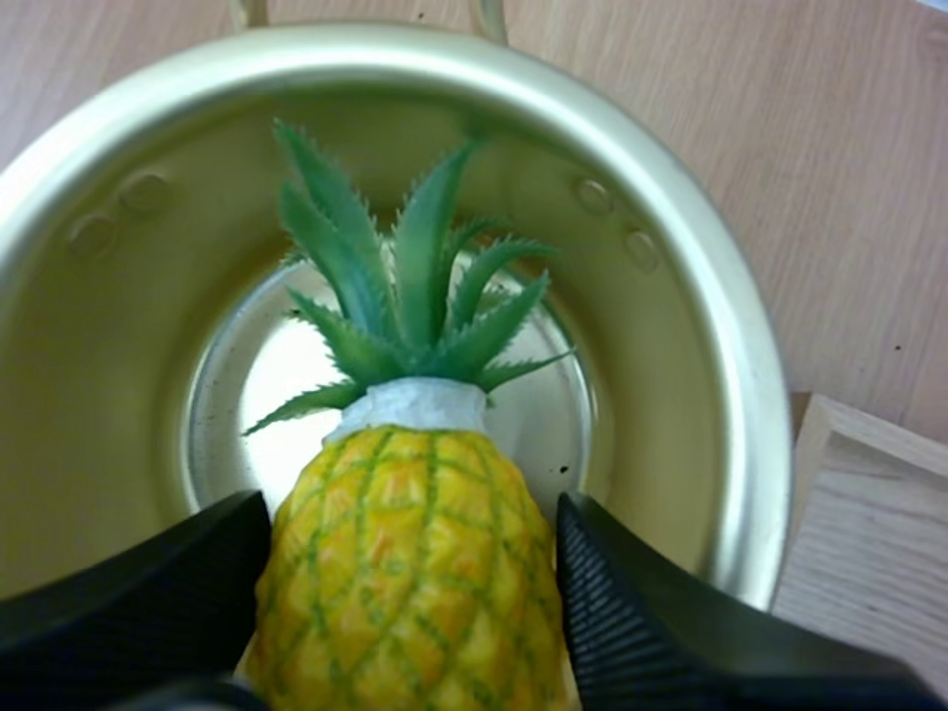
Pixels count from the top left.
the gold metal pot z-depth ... 14.6 cm.
